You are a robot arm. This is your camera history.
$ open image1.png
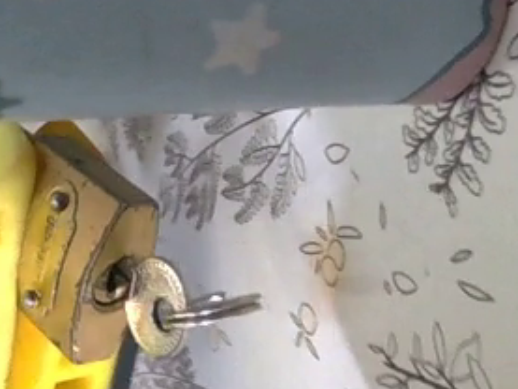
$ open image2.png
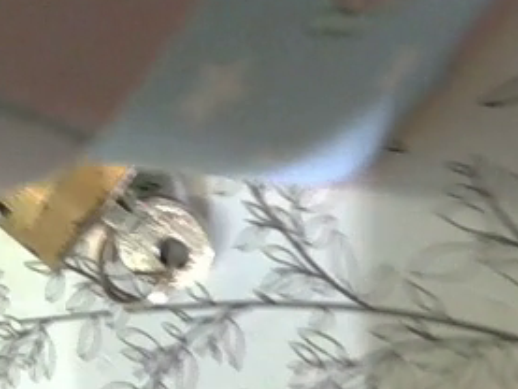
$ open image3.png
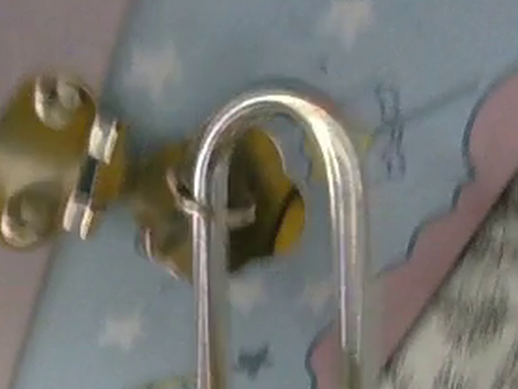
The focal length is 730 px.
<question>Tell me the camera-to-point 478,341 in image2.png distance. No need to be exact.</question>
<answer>Roughly 0.09 m</answer>
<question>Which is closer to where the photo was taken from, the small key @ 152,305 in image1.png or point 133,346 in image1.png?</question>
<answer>The small key @ 152,305 in image1.png</answer>
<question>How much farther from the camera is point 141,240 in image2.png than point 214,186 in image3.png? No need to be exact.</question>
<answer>0.03 m</answer>
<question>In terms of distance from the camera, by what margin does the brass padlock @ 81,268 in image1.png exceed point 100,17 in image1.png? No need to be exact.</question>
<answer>Roughly 0.05 m</answer>
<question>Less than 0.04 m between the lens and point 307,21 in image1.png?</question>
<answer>No</answer>
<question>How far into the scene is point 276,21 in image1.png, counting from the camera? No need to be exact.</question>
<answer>Roughly 0.07 m</answer>
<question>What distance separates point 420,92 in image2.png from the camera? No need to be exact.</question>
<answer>Roughly 0.09 m</answer>
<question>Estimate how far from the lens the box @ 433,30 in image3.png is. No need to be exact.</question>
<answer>Roughly 0.09 m</answer>
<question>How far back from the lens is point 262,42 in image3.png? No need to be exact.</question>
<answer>Roughly 0.09 m</answer>
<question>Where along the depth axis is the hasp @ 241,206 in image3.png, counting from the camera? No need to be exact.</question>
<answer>Roughly 0.09 m</answer>
